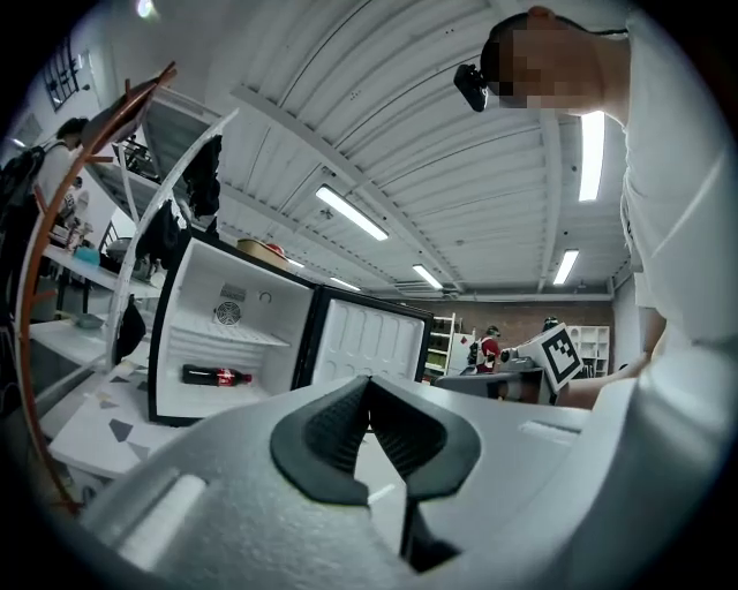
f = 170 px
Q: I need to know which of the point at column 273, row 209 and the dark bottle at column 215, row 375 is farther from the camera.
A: the point at column 273, row 209
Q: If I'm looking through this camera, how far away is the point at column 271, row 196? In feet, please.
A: 8.5ft
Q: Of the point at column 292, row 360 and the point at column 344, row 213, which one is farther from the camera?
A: the point at column 344, row 213
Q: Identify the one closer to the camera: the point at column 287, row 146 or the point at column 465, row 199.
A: the point at column 287, row 146
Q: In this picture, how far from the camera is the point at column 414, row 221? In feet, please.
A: 8.6ft
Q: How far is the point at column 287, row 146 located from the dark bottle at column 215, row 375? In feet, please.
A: 7.8ft
